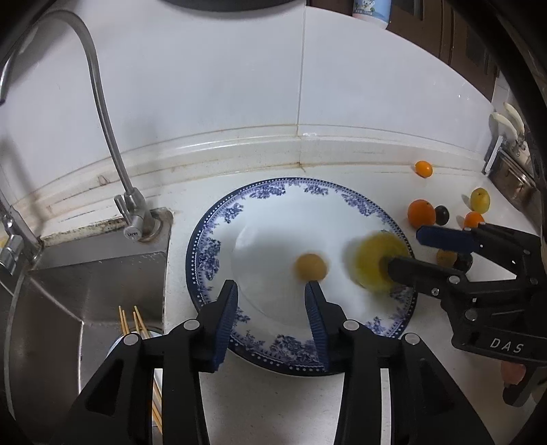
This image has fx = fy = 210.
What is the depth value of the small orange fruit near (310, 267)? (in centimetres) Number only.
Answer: 17.5
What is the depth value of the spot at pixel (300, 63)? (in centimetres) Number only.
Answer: 20.4
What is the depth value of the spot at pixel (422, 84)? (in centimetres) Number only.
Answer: 23.0
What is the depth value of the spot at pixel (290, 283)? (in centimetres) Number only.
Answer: 17.0
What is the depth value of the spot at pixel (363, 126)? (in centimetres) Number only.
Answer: 29.0
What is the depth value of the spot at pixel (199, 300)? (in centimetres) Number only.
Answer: 14.6
